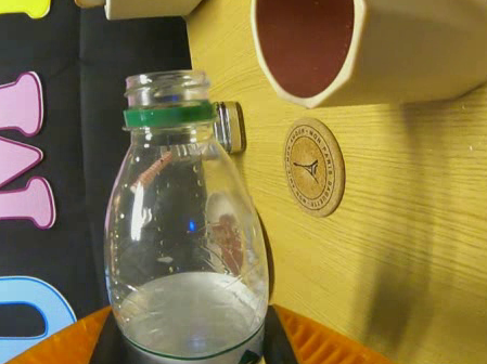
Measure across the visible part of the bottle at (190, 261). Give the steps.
True span ≈ 5.3 cm
Opposite edges: (107, 266), (265, 258)
Span in the image = √((265 − 107)² + (266 − 258)²) = 158 px
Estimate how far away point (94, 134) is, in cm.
67.3
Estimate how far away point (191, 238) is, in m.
0.105
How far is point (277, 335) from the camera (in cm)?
11.8
